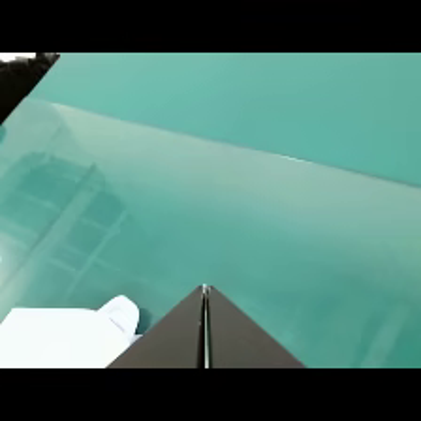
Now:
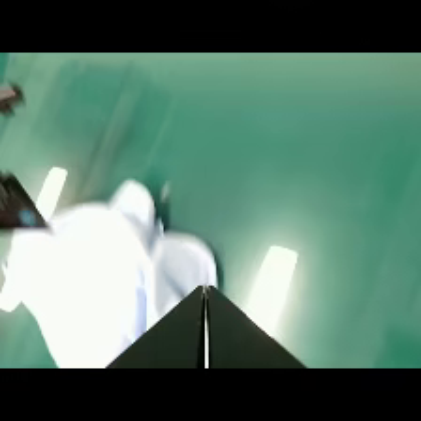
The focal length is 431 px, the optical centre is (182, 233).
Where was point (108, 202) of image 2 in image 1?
[102, 307]
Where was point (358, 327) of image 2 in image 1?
out of view
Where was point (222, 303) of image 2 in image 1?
on the gripper
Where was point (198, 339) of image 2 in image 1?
on the gripper
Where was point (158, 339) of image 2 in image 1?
on the gripper
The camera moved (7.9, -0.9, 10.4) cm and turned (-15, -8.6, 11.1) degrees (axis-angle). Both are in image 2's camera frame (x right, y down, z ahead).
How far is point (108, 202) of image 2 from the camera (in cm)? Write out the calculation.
Match in image 1: (102, 307)
Lens distortion: small
Corrected for the turn = (102, 307) rotated by (15, 8.6, -11.1) degrees = (173, 201)
Disparity in x = 173 - 108 = 65 px
Pixels from centre = 173 - 182 = -9 px
Depth = (focal length × move right - pixels from centre × move ahead) / disparity = (431 × 7.9 - (-9) × 10.4) / 65 = (3404.9 - (-93.6)) / 65 = 3498.5 / 65 = 53.8 cm
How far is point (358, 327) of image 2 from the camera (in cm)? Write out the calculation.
Match in image 1: out of view, so can't triangulate
Depth ≈ 39.2 cm
